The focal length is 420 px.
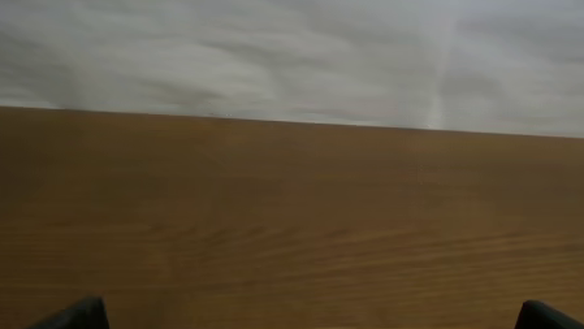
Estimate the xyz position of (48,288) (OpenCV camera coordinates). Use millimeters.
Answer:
(-188, 96, 330)

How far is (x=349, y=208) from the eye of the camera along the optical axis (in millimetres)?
454

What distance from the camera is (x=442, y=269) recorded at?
378 millimetres

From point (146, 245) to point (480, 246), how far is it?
31.9 cm

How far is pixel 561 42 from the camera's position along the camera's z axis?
2.008 feet

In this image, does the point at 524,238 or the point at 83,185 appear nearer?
the point at 524,238

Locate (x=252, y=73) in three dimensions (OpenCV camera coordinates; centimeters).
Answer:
(-5.6, -13.3, 61.9)

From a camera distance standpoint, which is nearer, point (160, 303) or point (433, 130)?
point (160, 303)

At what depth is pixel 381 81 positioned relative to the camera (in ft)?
2.071

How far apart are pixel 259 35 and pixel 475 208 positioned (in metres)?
0.364

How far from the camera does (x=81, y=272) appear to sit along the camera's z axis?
0.346 m

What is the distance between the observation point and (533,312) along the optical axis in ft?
0.275

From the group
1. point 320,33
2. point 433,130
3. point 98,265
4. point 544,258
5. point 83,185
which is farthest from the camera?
point 433,130

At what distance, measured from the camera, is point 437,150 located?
0.606 m

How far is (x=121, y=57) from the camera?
0.600 metres

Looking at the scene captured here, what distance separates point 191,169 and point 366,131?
0.899 ft

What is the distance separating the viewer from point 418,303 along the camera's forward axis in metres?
0.340

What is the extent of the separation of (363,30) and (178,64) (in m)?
0.267

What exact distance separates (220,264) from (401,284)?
0.157 meters

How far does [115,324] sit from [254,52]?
41.4cm

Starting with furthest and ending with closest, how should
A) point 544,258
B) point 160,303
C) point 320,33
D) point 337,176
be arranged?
1. point 320,33
2. point 337,176
3. point 544,258
4. point 160,303

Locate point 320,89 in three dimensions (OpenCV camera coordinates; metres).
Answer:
(0.044, -0.113, 0.635)

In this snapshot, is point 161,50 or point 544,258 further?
point 161,50
